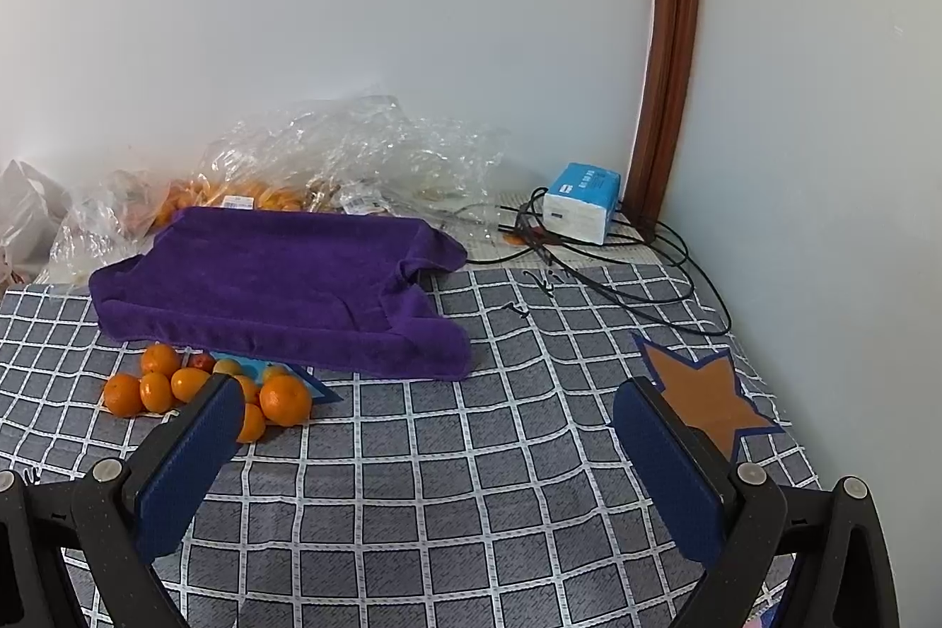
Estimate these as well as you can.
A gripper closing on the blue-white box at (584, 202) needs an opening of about 9.4 cm.
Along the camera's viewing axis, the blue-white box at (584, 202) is 53.4 cm out.
